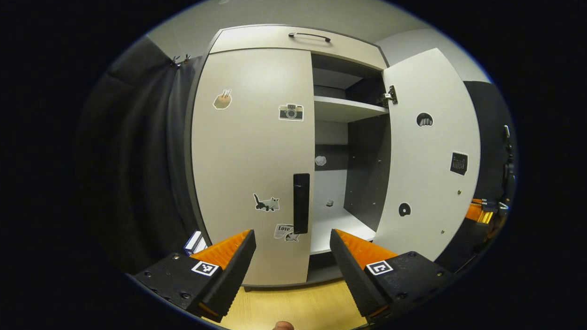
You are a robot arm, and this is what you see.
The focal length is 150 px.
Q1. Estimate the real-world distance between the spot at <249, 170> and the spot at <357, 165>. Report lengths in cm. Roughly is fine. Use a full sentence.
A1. The spot at <357, 165> lies at a distance from the spot at <249, 170> of about 42 cm.

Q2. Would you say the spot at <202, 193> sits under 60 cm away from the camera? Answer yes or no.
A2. yes

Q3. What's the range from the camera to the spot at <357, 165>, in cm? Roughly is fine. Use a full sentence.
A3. The spot at <357, 165> has a depth from the camera of 54 cm.

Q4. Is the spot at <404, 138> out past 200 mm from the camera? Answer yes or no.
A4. yes

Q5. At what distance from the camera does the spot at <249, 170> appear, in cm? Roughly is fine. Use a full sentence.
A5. The distance from the camera to the spot at <249, 170> is 28 cm.

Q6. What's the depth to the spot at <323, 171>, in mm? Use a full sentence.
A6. The distance from the camera to the spot at <323, 171> is 591 mm.

